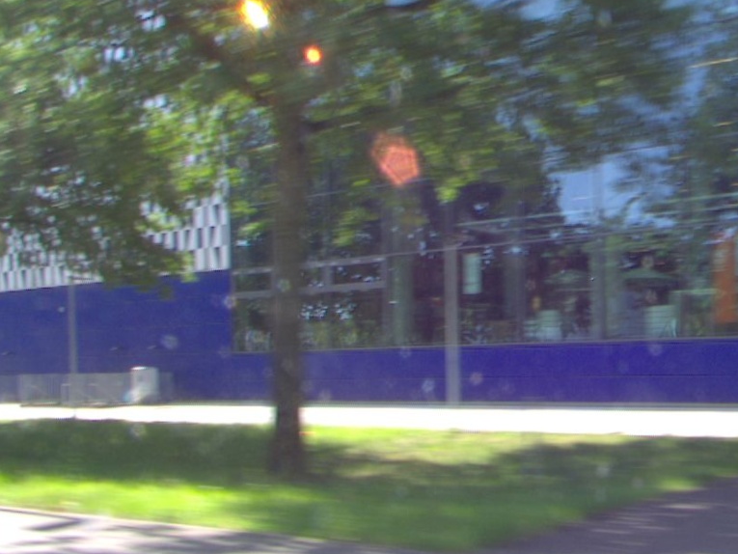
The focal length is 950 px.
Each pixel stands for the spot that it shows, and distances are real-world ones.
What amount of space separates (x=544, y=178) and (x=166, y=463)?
814 centimetres

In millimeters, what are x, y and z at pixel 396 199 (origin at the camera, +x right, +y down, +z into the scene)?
(616, -1475, 19449)

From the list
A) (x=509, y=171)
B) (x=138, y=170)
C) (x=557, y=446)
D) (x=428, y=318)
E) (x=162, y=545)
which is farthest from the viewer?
(x=428, y=318)

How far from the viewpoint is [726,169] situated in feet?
39.8

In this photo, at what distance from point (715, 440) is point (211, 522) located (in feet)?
29.4

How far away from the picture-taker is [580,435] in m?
17.4

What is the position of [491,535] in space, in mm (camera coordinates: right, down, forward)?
(949, 1956, 7331)

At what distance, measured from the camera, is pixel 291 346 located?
14321 millimetres

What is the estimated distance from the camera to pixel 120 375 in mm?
41589

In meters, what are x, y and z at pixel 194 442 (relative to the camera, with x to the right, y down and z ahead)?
(-3.55, 3.36, 20.82)

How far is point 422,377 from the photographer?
30.7 m

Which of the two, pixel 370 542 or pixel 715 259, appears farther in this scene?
pixel 715 259

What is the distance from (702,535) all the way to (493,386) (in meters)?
21.5

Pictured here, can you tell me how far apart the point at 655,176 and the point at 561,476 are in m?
4.54

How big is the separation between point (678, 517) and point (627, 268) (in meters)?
36.1

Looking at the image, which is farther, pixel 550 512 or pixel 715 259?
pixel 715 259

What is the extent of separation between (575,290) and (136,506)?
115 ft

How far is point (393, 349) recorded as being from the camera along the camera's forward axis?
31630 millimetres

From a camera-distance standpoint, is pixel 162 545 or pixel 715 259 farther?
pixel 715 259

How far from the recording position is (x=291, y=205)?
14520 millimetres

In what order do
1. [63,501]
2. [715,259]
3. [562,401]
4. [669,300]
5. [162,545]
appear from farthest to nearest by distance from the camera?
[669,300]
[715,259]
[562,401]
[63,501]
[162,545]

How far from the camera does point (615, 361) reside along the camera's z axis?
84.9 ft

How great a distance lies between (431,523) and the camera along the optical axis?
7.92 metres
